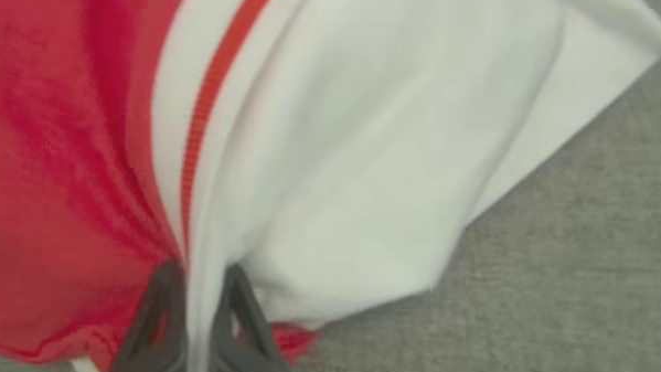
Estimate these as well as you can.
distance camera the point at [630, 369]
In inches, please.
4.0 inches, roughly.
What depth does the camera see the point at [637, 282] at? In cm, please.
Roughly 11.1 centimeters from the viewpoint.
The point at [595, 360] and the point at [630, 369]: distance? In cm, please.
Somewhere around 0.5 centimeters.
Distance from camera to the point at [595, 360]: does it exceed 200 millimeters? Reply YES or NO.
NO
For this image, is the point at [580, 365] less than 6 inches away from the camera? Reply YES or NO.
YES
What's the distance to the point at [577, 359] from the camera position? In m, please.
Roughly 0.102 meters from the viewpoint.
